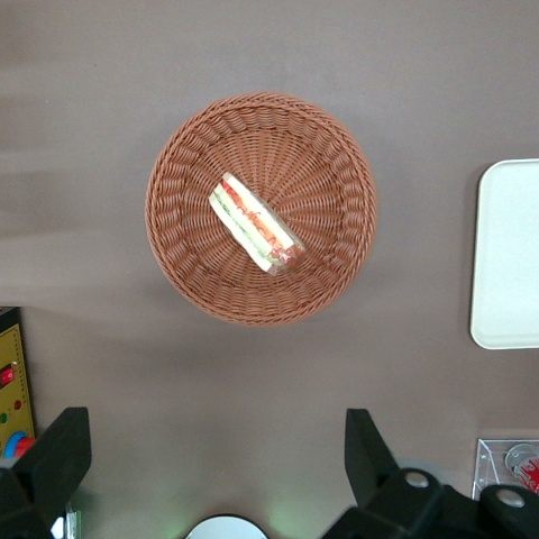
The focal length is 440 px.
1. Moving right, would the sandwich be retreating from the gripper?
[A] No
[B] Yes
B
2. how far and which way, in camera directions (left/right, up/down, forward/back), is the round reddish-brown basket located at (183, 257) from the sandwich located at (253, 224)?
[A] left by 95mm / down by 36mm / forward by 83mm
[B] left by 95mm / up by 36mm / forward by 83mm
[C] right by 95mm / up by 36mm / forward by 83mm
[D] right by 95mm / down by 36mm / forward by 83mm
A
